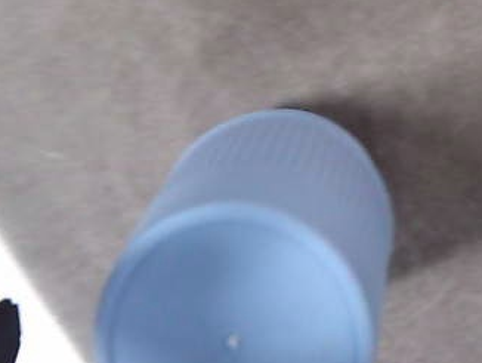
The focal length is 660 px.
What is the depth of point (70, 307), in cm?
29.2
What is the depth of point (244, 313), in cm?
13.6
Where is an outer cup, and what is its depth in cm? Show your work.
Location: (241, 304)
Edges: (113, 271), (377, 315)
Size in pixels = √((377 − 113)² + (315 − 271)²) = 268 px
Physical size ≈ 5.4 cm
Depth = focal length × physical size / size in pixels = 660 × 5.4 / 268 = 13.3 cm
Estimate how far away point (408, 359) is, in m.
0.278
